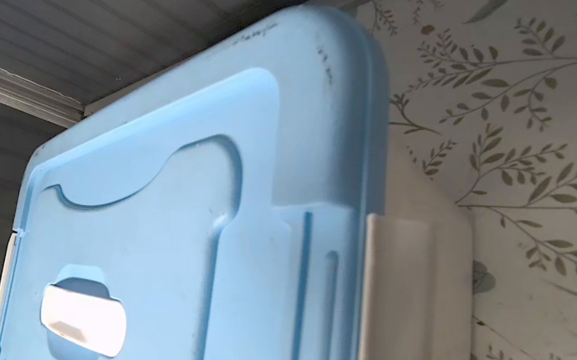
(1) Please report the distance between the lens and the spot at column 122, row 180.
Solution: Its depth is about 20.7 cm.
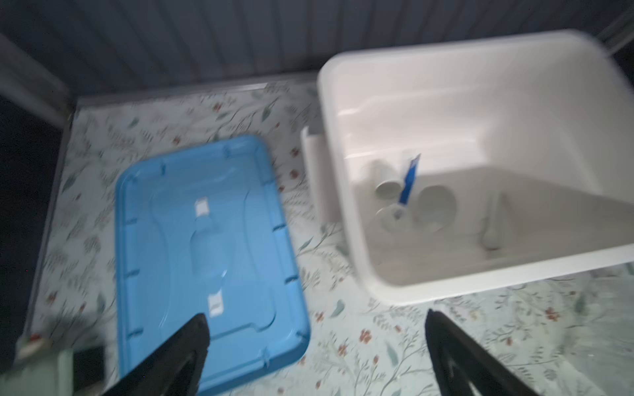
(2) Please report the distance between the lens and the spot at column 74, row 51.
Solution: Its depth is about 37.0 cm.
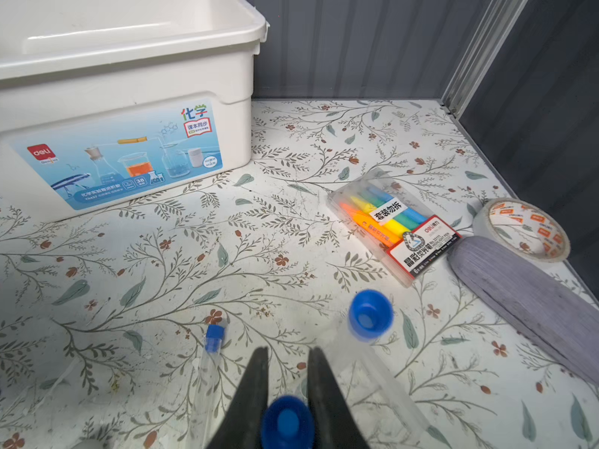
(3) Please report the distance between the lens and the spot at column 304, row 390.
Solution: Its depth is about 22.1 cm.
